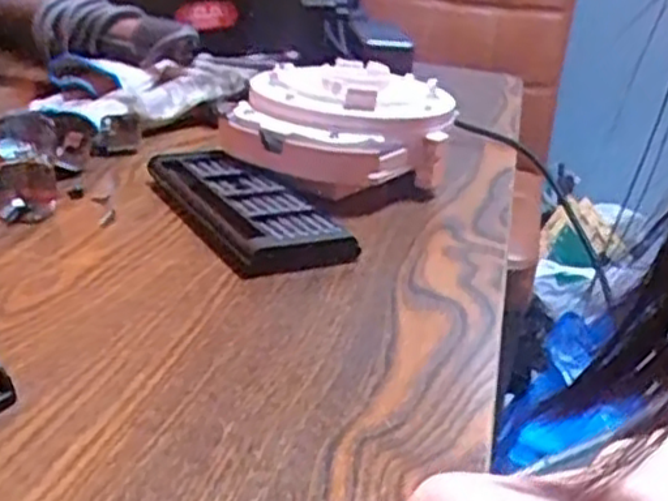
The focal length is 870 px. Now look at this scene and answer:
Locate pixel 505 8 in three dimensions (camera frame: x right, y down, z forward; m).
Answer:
(0.276, -0.389, 1.383)

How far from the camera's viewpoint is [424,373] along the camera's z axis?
0.364 m

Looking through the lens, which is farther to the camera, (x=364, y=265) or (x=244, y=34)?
(x=244, y=34)

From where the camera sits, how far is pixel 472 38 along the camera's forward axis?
4.417ft

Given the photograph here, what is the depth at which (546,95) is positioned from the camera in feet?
4.737

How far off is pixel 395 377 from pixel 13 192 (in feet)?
0.847

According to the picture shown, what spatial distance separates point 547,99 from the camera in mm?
1449

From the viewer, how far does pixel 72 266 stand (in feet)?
1.440

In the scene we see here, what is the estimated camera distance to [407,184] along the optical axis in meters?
0.559

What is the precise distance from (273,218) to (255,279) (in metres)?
0.052

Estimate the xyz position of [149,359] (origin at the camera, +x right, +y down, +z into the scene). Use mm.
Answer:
(-76, 45, 361)

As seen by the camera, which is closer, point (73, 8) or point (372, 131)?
point (372, 131)

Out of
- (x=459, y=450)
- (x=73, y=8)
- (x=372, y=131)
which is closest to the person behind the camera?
(x=459, y=450)

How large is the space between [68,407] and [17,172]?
0.699ft

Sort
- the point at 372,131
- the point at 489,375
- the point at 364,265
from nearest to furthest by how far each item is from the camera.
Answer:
the point at 489,375 < the point at 364,265 < the point at 372,131

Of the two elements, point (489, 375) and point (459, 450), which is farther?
point (489, 375)

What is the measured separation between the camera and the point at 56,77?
2.175 feet

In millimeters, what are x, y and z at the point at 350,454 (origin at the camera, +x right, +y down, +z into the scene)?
(6, 73, 311)

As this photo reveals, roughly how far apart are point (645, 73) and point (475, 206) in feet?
4.031

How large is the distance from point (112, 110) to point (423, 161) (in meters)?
0.220

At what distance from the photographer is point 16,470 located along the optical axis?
0.953 feet

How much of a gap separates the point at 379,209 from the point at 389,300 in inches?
4.64

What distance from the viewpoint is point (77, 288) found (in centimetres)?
41.6
